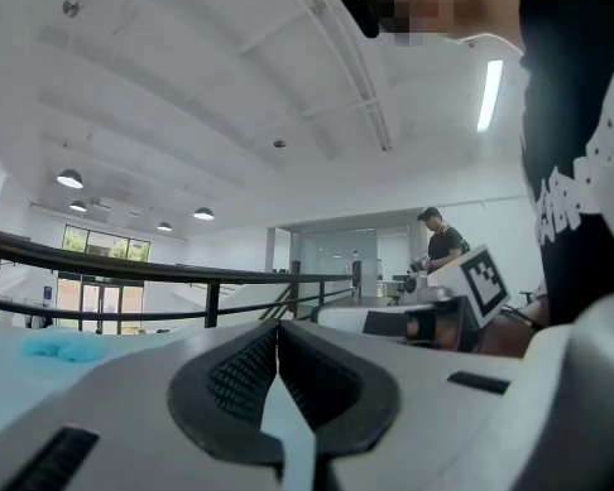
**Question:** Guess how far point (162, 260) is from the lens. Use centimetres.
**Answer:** 574.6

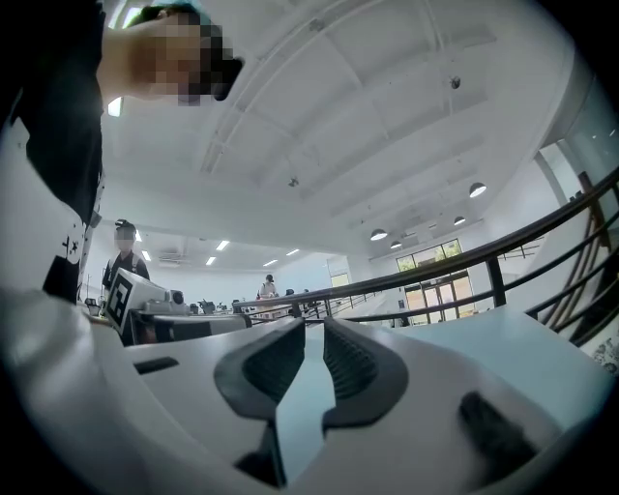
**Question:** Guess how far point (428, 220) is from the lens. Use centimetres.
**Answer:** 542.6

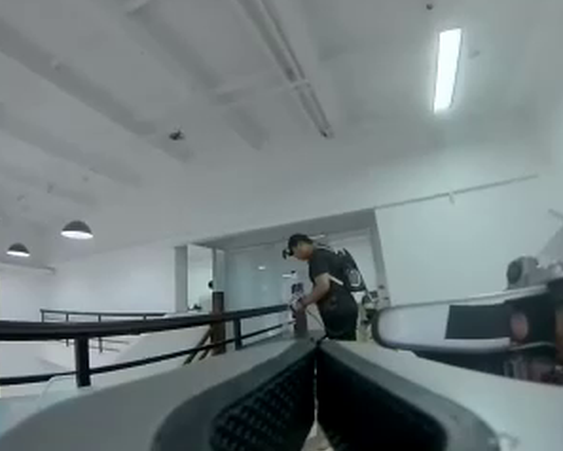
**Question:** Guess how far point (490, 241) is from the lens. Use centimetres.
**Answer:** 331.2

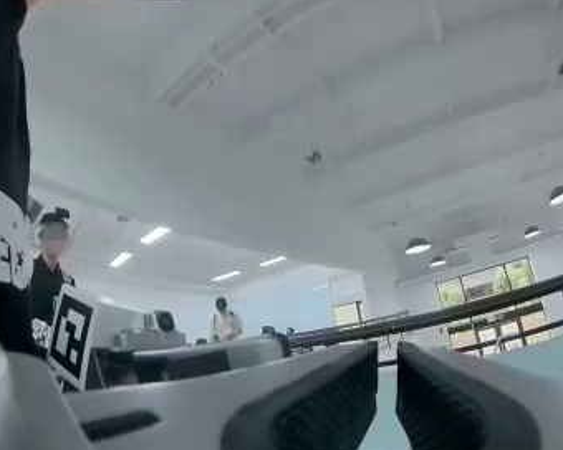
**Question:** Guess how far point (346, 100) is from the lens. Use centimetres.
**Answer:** 302.9

